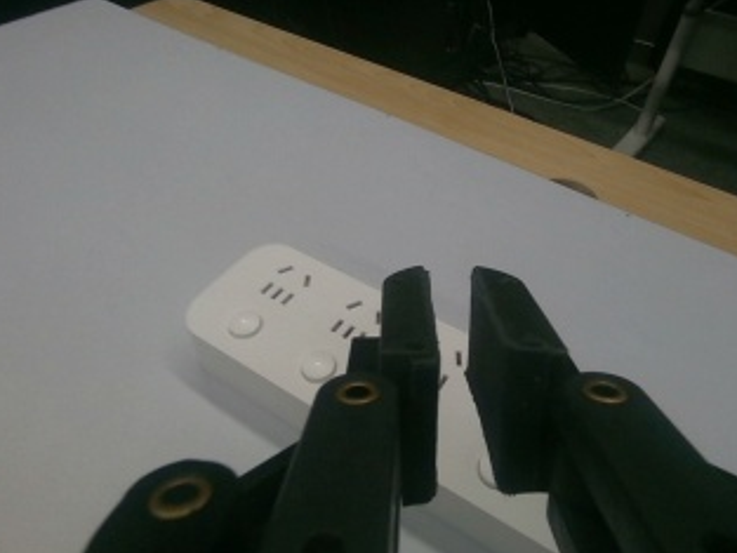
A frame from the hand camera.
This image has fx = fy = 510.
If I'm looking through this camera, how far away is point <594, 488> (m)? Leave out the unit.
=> 0.060
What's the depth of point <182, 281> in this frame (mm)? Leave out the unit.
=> 295
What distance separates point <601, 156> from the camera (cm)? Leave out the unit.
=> 40.4
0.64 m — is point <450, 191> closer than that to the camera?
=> yes
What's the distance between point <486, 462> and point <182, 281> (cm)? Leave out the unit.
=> 19.5
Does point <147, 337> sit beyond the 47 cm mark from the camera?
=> no
